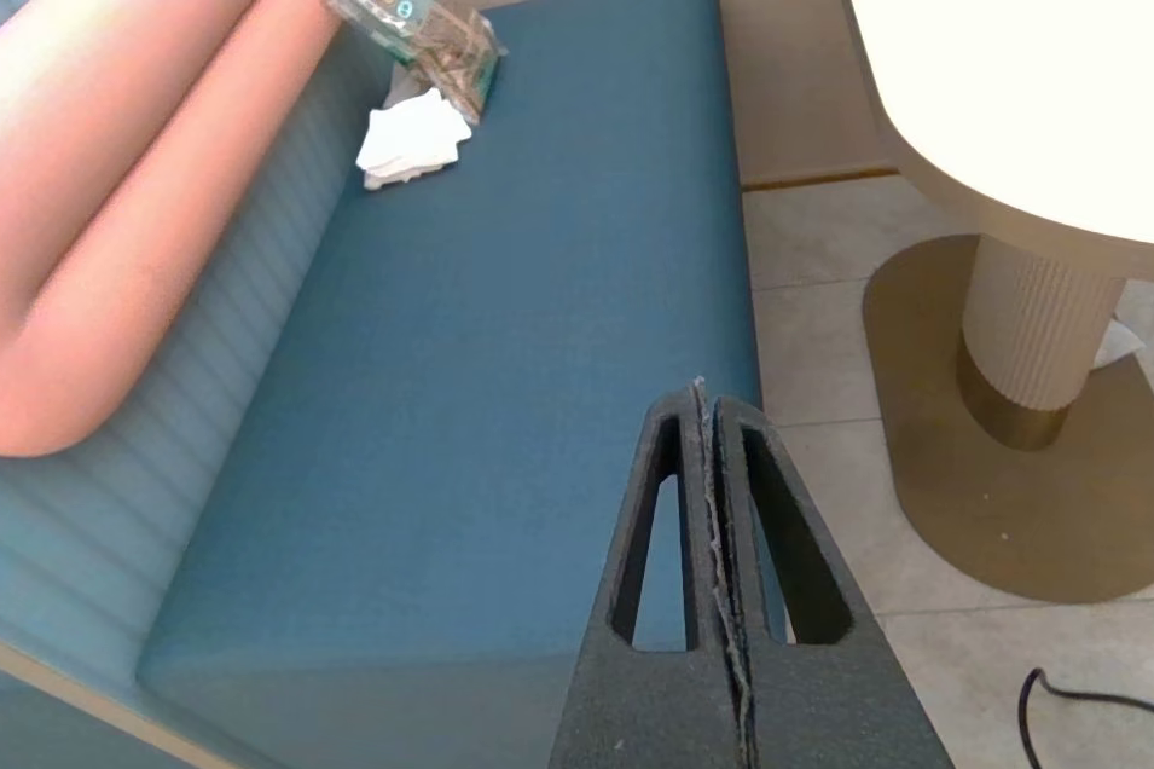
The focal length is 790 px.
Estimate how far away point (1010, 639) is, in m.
0.98
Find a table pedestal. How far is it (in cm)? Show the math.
Pixel: (1038, 461)
Opposite edges: (892, 465), (1144, 376)
Size in pixels = sqrt((1144 - 892)**2 + (465 - 376)**2) = 267 px
Actual size ~ 41.2 cm
Distance from the camera = focal length * actual size / size in pixels = 790 * 41.2 / 267 = 121.9 cm
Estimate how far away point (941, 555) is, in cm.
106.5
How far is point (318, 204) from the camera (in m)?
0.97
